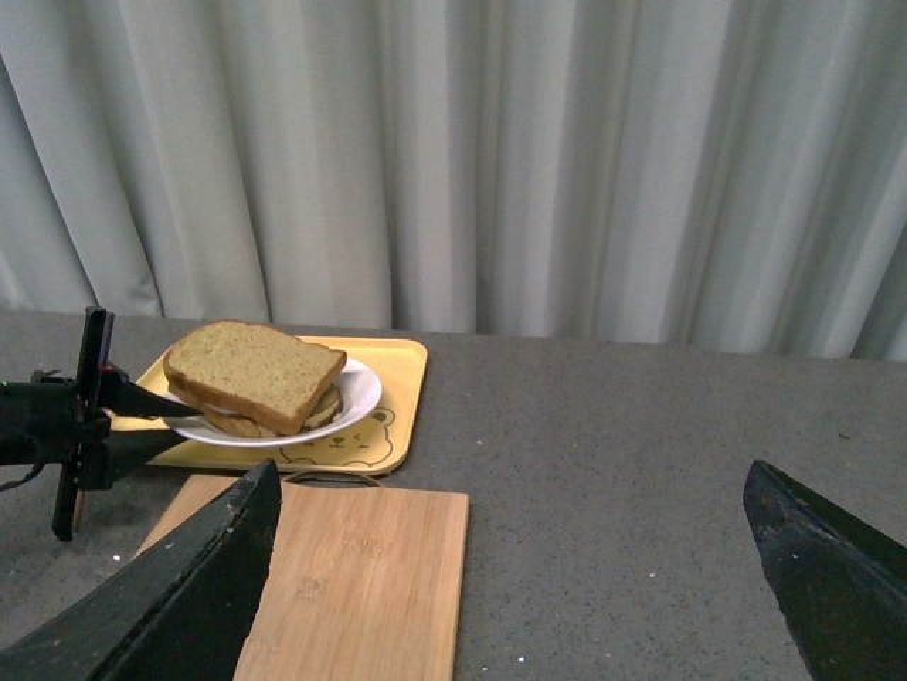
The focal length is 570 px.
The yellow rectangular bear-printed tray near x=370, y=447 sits 0.45 m from the gripper's fingertips.
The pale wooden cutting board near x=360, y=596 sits 0.32 m from the gripper's fingertips.
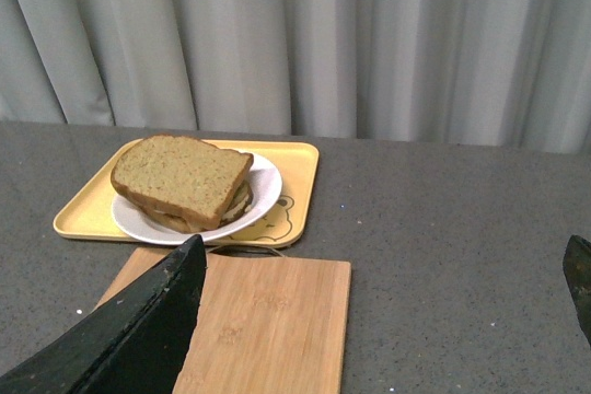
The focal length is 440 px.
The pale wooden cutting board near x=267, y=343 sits 0.32 m from the gripper's fingertips.
